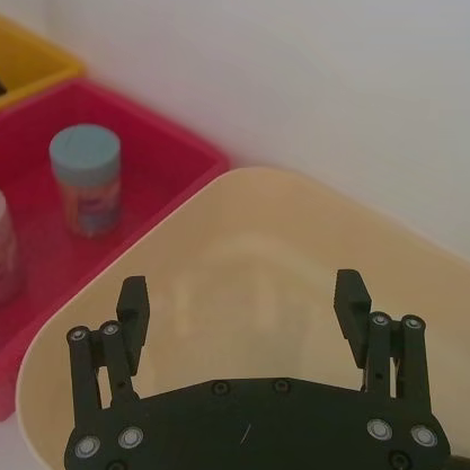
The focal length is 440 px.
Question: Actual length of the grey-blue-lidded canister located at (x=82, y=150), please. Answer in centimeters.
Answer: 8.8 cm

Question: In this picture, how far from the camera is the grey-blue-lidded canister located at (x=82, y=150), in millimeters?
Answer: 313 mm

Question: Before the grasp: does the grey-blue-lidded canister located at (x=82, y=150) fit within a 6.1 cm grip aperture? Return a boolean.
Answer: true

